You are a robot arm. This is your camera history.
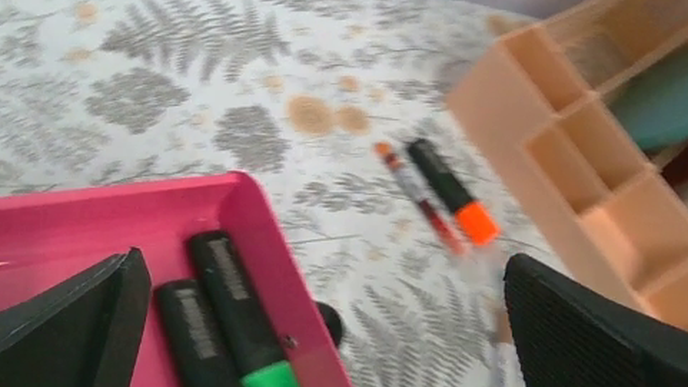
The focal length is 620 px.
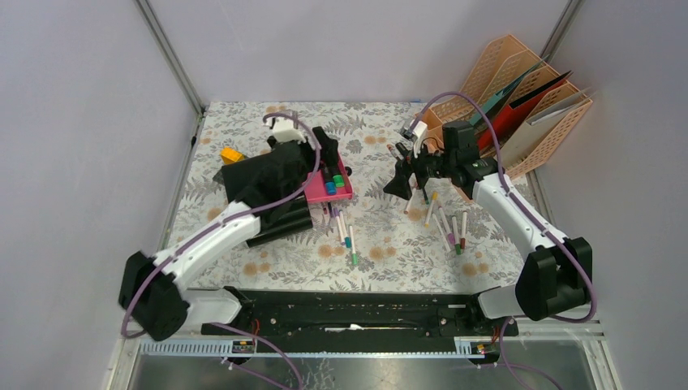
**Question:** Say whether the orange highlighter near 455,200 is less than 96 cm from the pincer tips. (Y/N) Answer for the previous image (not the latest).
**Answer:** Y.

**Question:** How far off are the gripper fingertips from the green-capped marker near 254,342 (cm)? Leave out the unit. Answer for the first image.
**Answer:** 14.6

